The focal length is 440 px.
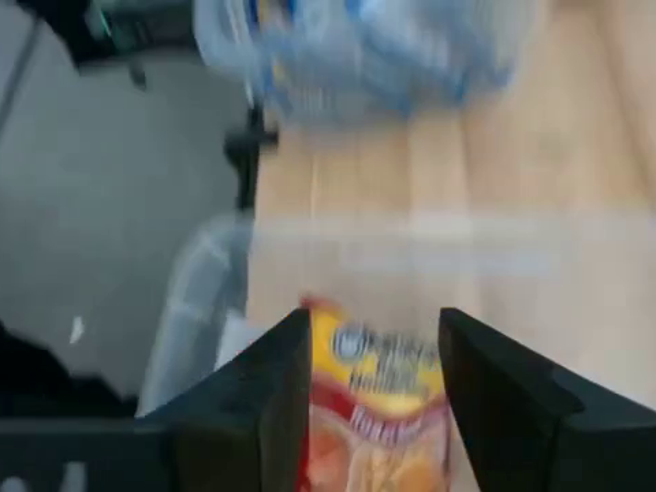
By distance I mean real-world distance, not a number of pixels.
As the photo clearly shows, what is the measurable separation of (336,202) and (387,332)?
128mm

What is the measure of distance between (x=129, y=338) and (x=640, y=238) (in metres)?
1.450

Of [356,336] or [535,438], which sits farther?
[356,336]

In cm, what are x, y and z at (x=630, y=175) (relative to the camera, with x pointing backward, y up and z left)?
(-33.6, 5.4, -23.5)

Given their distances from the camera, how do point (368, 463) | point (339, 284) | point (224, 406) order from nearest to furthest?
point (224, 406) < point (368, 463) < point (339, 284)

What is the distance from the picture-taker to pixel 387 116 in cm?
41.9

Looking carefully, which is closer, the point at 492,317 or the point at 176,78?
the point at 492,317

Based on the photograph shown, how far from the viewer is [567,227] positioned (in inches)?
13.21

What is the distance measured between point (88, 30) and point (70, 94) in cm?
178.0

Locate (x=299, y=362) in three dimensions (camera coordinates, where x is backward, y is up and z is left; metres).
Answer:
(-0.085, -0.022, 0.005)

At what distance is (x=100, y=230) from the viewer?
166.0cm

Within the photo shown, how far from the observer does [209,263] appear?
0.837ft

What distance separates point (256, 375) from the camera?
0.230 ft

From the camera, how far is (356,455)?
0.710 ft

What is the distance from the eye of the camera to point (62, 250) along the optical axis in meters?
1.677

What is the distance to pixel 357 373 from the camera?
227mm

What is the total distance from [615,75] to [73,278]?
5.638 ft

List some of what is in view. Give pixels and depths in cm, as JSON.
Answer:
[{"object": "dark red packet", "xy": [375, 409], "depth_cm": 21.9}]
